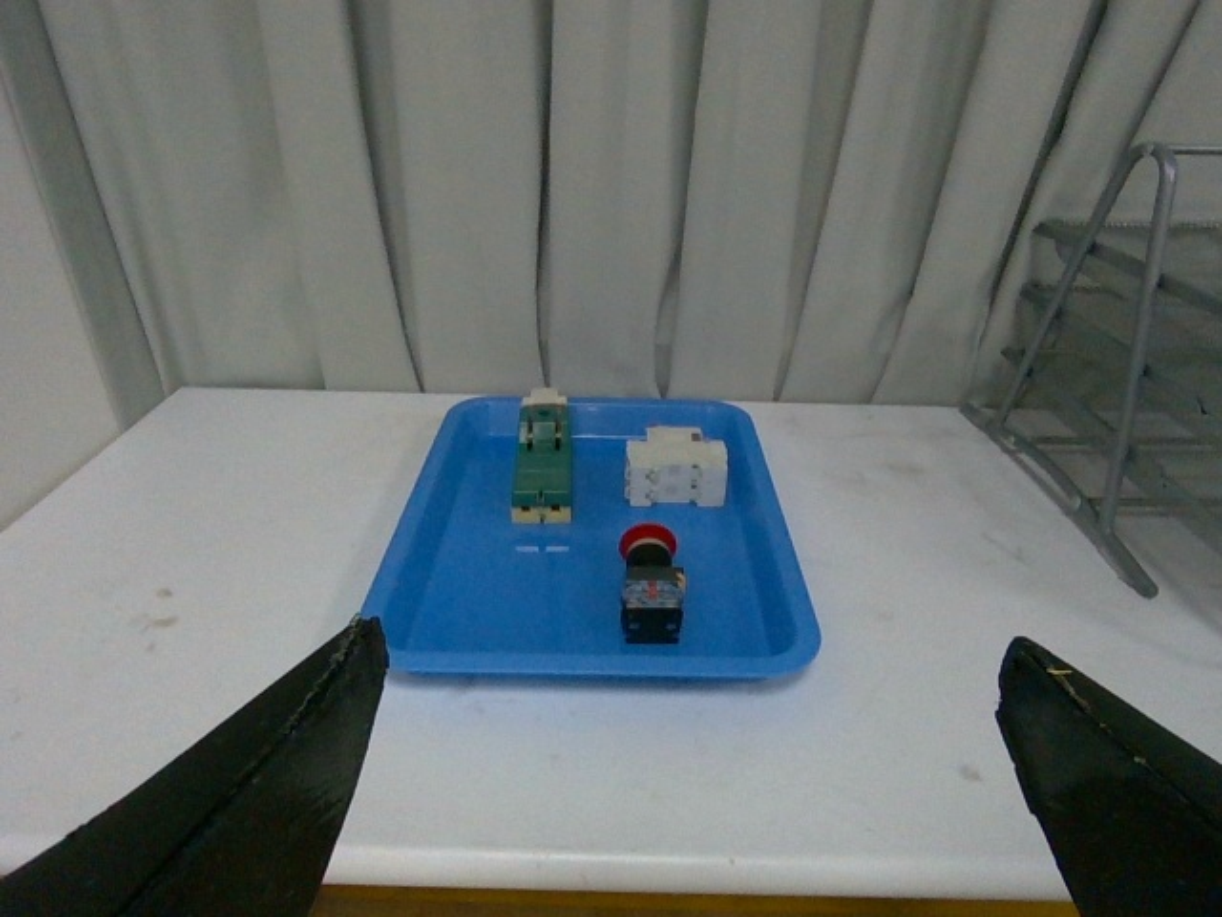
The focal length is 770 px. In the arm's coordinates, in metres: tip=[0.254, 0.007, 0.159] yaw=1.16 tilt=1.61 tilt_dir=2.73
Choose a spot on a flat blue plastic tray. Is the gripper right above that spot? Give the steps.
Flat blue plastic tray: pixel (480, 575)
Where the gripper would land: below the picture
Error right in the picture ≈ -0.089 m
Error up in the picture ≈ 0.339 m
Picture right, in the arm's axes = (cos(yaw), sin(yaw)) = (cos(1.16), sin(1.16)) = (0.399, 0.917)
Picture up, in the arm's axes = (-sin(yaw), cos(yaw)) = (-0.917, 0.399)
Move = error right × picture right + error up × picture up = -0.089 × (0.399, 0.917) + 0.339 × (-0.917, 0.399) = (-0.346, 0.054) m
Goal = tip + move = (0.254, 0.007) + (-0.346, 0.054) = (-0.092, 0.061) m
Length of the move = √((-0.346)² + 0.054²) = 0.350 m
Lined up (within 0.02 m)? 0.350 ≥ 0.02, so no
